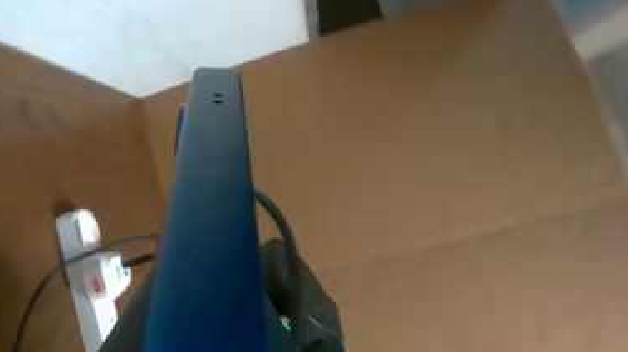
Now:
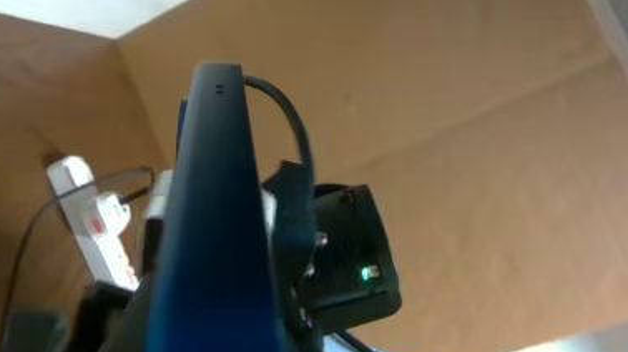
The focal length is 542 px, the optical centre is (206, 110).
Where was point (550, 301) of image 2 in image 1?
out of view
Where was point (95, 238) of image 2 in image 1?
[92, 298]
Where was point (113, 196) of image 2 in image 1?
[117, 257]
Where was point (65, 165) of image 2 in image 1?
[75, 218]
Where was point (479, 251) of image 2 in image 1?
out of view
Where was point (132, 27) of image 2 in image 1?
[158, 89]
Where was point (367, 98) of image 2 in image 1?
[380, 197]
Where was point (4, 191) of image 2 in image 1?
[12, 235]
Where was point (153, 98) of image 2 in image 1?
[167, 163]
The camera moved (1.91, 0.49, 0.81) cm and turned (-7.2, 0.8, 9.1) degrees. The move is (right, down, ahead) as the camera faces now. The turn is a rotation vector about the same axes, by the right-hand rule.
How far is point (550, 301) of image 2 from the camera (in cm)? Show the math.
Match in image 1: out of view, so can't triangulate
Depth by eye: about 87.6 cm
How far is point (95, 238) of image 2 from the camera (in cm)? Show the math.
Match in image 1: (92, 298)
Lens distortion: small
Corrected for the turn = (92, 298) rotated by (7.2, -0.8, -9.1) degrees = (113, 241)
Shift in x = 113 - 95 = 18 px
Pixels from centre = 113 - 206 = -93 px
Depth = (focal length * move right - pixels from centre * move ahead) / shift = (542 * 1.91 - (-93) * 0.81) / 18 = (1035.22 - (-75.33)) / 18 = 1110.55 / 18 = 61.7 cm
